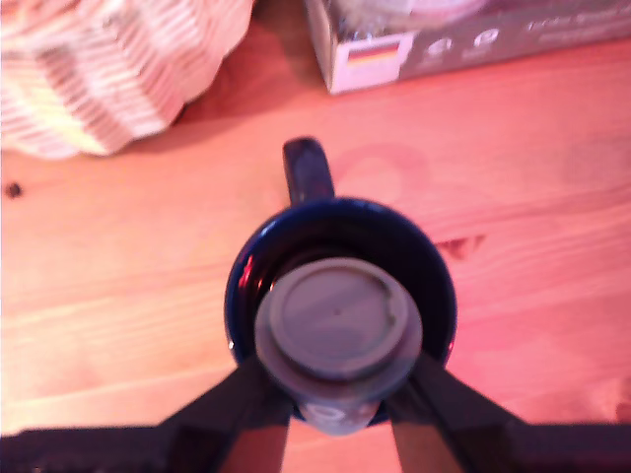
Of pixel (434, 25) and the wicker basket at (108, 69), the one sitting further away is pixel (434, 25).
From the lens, pixel (267, 144) is about 26.4 centimetres away.
Measured from the camera, the closer of the coffee capsule at (338, 319) and the coffee cup at (340, 246) is the coffee capsule.
The camera sees pixel (240, 66) at a depth of 27.1 centimetres.
The camera sees the cardboard box at (462, 40) at a depth of 24.0 centimetres.
